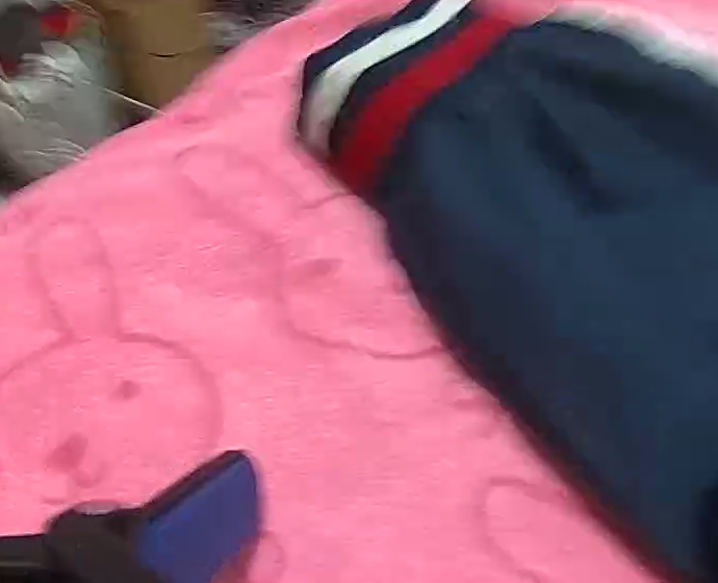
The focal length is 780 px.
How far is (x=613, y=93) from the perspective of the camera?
184 millimetres

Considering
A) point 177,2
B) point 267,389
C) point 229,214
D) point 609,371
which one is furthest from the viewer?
point 177,2

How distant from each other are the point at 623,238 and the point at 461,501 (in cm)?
6.6

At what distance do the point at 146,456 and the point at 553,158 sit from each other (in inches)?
4.50

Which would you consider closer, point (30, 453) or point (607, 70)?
point (30, 453)

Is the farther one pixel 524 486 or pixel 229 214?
pixel 229 214

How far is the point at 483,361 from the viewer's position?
6.38 inches

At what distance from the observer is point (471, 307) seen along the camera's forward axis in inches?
6.48

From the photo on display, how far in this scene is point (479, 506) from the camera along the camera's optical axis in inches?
5.71

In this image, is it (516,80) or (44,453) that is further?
(516,80)

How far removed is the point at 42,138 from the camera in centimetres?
102.8

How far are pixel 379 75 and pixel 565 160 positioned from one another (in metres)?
0.06

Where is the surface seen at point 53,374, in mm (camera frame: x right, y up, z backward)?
(-72, -19, -173)

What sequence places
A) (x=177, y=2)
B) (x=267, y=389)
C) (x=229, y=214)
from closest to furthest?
(x=267, y=389)
(x=229, y=214)
(x=177, y=2)

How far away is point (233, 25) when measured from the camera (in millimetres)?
1158

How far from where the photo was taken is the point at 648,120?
7.10 inches

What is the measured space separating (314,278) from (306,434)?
4.2 cm

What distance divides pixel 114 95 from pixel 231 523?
1093mm

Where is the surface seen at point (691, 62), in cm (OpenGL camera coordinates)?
(8.5, 6.0, -18.4)

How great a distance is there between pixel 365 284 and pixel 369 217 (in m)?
0.02

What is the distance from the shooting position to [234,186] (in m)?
0.21

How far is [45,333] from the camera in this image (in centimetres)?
18.0

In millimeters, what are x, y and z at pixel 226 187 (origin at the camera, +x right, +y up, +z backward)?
(-36, 28, -208)
